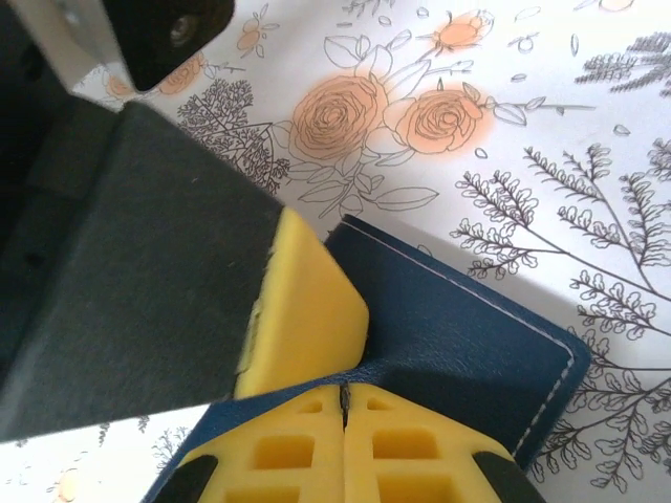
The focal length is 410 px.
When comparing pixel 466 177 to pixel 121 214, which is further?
pixel 466 177

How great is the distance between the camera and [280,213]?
77 millimetres

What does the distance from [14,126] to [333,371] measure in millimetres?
76

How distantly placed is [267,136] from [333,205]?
49 mm

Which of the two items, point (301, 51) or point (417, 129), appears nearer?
point (417, 129)

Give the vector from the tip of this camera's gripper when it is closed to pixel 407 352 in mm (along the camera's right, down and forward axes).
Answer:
(16, -11, 7)

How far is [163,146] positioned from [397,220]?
78 millimetres

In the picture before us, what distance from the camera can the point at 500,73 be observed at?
137 millimetres

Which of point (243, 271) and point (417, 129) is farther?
point (417, 129)

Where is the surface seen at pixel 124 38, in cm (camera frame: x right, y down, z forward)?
(-5.2, -5.2, 9.8)

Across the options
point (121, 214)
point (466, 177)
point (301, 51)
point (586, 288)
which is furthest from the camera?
point (301, 51)

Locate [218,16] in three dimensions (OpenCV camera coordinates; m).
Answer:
(-0.036, -0.071, 0.122)

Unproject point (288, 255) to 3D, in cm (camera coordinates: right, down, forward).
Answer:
(-0.9, 0.1, 7.5)

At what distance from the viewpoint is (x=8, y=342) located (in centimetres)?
6.6

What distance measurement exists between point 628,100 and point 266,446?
0.13 metres

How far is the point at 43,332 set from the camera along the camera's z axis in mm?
62

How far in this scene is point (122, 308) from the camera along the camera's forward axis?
0.214 ft

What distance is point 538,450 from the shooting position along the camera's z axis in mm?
86

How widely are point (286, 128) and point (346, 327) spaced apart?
10.3 centimetres

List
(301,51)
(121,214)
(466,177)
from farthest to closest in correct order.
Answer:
(301,51) → (466,177) → (121,214)

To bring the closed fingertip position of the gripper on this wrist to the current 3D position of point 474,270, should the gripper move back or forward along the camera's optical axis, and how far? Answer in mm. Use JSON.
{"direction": "forward", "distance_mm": 23}

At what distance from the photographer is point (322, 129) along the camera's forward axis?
0.16m

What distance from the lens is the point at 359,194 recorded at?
0.463ft

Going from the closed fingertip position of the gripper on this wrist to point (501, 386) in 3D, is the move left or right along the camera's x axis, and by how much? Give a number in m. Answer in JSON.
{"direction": "right", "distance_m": 0.034}

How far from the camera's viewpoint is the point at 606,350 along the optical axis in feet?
0.32

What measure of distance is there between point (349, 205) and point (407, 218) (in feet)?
0.07

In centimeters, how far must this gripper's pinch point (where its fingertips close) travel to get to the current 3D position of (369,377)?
1.2
